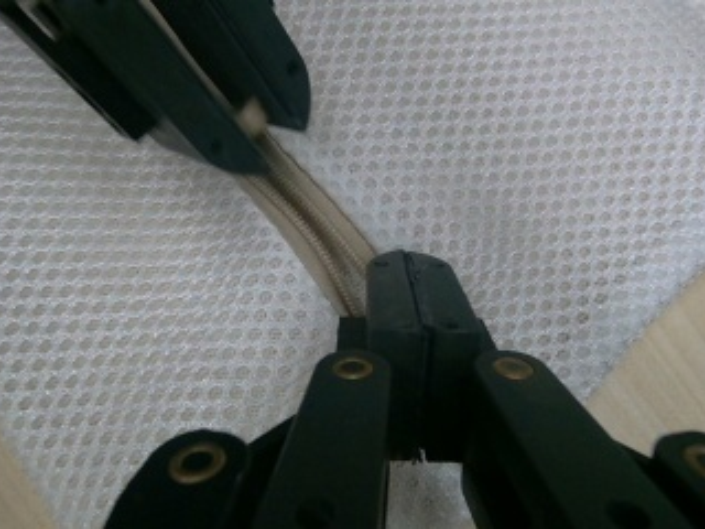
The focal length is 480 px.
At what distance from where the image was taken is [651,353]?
0.368 feet

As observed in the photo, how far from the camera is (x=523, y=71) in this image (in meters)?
0.124

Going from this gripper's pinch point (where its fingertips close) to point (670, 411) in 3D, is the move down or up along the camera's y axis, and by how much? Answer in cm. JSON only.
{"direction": "down", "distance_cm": 2.8}

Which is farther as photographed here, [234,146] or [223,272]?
[223,272]

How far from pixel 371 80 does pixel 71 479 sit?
0.117 m

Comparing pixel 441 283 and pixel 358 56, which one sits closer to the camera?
pixel 441 283

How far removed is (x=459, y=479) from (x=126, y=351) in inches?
3.05

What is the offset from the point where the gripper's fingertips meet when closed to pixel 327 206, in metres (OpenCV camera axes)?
(-0.017, -0.020, 0.001)

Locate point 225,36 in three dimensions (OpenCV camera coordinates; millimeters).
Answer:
(-22, -39, 83)

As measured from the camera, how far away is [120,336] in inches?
4.34

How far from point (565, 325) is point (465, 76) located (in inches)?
2.65

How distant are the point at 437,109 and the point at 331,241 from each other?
0.153 feet

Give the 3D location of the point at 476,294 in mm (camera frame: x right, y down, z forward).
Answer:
(30, 7, 113)

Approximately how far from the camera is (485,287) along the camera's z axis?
113 millimetres

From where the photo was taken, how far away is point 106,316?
111 millimetres

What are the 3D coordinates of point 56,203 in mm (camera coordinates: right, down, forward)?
(-71, -15, 116)

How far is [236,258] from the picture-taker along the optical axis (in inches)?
4.48

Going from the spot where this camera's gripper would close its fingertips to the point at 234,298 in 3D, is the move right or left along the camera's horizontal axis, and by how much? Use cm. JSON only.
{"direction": "left", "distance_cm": 3.8}

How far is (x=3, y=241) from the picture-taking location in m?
0.114

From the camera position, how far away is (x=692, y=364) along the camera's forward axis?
11.2 centimetres

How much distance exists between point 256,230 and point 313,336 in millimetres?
31

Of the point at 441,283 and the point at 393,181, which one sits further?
the point at 393,181

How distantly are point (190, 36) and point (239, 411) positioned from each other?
7.3 cm

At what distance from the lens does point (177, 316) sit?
0.365 feet

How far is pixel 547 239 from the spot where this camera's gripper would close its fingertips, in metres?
0.039
